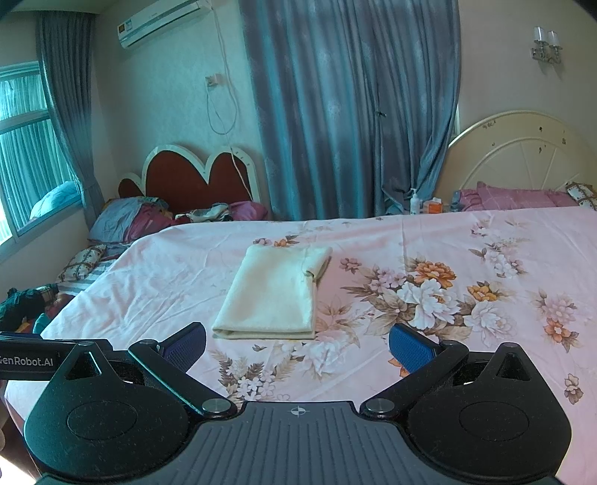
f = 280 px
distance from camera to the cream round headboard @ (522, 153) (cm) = 141
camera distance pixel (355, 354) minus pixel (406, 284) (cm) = -13
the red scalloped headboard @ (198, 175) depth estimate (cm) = 201
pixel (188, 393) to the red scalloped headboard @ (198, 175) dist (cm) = 219
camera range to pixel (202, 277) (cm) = 67
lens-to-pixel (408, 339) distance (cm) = 11
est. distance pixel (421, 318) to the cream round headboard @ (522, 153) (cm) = 191
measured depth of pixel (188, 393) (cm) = 6
